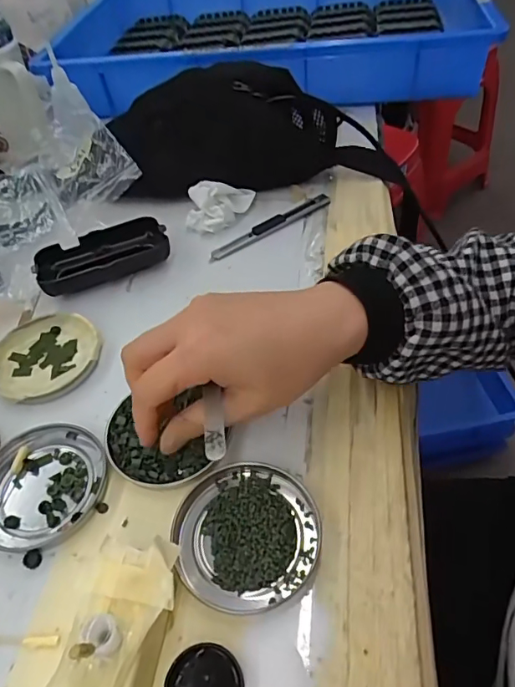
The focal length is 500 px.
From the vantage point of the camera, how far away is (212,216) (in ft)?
1.502

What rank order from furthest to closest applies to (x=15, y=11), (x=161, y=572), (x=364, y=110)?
1. (x=15, y=11)
2. (x=364, y=110)
3. (x=161, y=572)

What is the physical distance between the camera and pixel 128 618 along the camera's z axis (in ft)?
0.734

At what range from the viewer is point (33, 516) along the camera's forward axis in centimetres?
29.4

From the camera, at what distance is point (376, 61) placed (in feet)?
1.794

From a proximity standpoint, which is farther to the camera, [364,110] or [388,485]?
[364,110]

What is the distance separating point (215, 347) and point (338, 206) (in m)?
0.269

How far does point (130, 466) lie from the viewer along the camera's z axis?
0.302 metres

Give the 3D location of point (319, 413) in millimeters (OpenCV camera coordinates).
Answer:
(40, 45, 320)

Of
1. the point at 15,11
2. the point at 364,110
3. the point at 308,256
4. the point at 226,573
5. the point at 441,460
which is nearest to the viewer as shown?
the point at 226,573

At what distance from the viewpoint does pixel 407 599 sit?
0.249 m

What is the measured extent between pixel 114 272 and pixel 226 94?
18.8cm

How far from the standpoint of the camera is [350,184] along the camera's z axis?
0.495 meters

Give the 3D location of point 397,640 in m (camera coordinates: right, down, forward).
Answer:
(0.067, 0.142, 0.237)

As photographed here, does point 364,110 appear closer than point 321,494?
No

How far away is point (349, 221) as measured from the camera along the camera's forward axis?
1.477ft

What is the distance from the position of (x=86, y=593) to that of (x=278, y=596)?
3.70 inches

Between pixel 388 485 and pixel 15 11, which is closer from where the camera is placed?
pixel 388 485

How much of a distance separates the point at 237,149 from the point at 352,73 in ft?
0.667

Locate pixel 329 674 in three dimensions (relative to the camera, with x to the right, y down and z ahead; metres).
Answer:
(0.034, 0.153, 0.231)

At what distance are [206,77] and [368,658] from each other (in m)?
0.465

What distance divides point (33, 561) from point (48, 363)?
0.485ft

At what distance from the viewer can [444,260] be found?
29.9 cm
